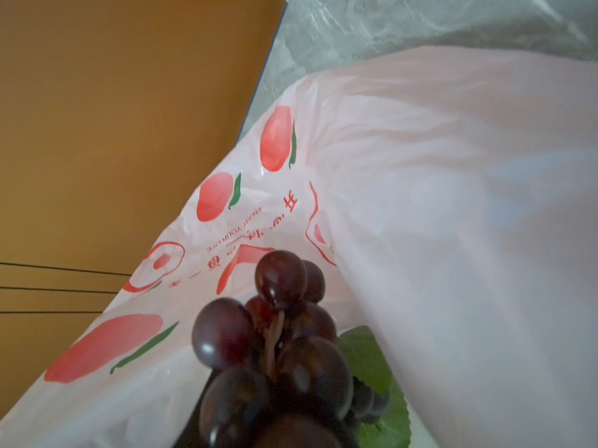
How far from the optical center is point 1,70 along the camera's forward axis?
265 millimetres

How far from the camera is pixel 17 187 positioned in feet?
0.998

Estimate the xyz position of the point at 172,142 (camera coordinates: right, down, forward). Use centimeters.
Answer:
(-23.3, -14.0, 43.3)

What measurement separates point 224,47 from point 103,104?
0.235m

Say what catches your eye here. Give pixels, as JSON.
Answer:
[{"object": "green leaf", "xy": [370, 360]}]

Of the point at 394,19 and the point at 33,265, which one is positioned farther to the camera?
the point at 33,265

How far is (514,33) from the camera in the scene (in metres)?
0.229

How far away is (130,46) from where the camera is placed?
1.151 feet

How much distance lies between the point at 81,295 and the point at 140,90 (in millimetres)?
344

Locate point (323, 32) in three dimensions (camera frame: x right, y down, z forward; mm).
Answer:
(34, -268, 375)

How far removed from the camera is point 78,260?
38.2 cm

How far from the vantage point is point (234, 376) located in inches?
2.43

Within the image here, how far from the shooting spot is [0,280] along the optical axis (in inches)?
12.58

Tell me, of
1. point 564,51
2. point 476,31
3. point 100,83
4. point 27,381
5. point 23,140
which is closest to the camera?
point 564,51

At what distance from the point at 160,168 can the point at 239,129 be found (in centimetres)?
18.0

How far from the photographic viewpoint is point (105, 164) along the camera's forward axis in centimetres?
36.9

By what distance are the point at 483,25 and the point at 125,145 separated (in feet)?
1.561

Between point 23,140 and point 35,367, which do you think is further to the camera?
point 35,367
